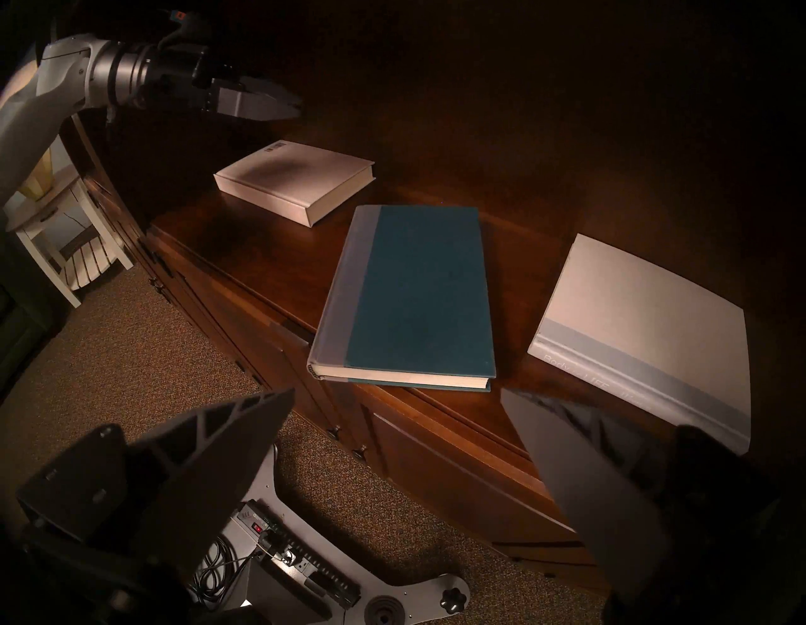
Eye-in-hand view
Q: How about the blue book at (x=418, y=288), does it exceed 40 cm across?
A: No
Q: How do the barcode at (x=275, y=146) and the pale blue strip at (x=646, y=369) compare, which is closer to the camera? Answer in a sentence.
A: Weighing the barcode at (x=275, y=146) against the pale blue strip at (x=646, y=369) for camera distance, the nearer is the pale blue strip.
